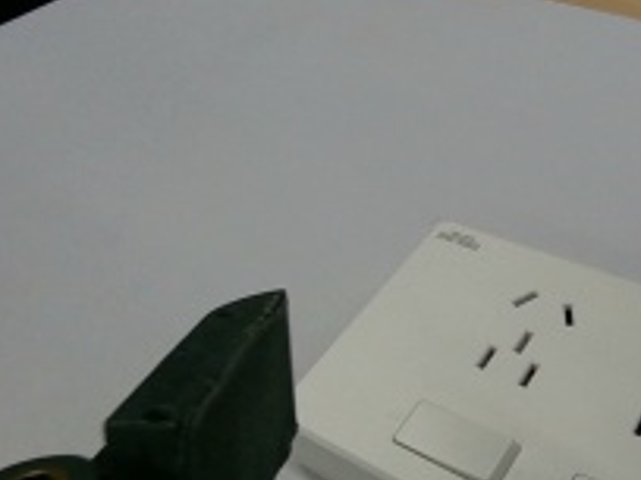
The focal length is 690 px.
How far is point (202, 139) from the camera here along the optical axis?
1.122 feet

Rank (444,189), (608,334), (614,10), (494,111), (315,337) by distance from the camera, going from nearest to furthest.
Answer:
1. (608,334)
2. (315,337)
3. (444,189)
4. (494,111)
5. (614,10)

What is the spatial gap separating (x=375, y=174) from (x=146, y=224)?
0.097 m

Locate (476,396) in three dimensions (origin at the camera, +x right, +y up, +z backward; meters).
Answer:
(0.039, -0.040, -0.169)

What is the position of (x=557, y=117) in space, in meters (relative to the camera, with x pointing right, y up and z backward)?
(0.103, 0.054, -0.289)

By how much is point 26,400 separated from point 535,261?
0.566 ft

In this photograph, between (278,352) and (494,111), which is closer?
(278,352)

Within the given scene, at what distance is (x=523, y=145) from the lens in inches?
11.02

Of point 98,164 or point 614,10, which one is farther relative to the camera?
point 614,10

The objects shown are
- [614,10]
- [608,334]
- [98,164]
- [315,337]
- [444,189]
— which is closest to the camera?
[608,334]

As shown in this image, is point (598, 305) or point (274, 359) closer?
point (274, 359)

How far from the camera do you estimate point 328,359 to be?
0.192 meters

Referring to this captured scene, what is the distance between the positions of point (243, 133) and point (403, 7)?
13.3cm

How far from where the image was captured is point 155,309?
0.859ft

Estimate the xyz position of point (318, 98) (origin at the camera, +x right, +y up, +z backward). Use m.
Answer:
(0.001, 0.069, -0.346)

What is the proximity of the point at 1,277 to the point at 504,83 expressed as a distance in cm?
23.0

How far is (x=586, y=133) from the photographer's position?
276 mm

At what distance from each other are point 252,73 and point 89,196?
109 millimetres

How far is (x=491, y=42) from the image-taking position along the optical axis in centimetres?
35.0

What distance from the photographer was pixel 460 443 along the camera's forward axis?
159 millimetres

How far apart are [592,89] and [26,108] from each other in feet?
0.970

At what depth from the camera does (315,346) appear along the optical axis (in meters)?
0.228

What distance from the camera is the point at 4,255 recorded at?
1.013ft
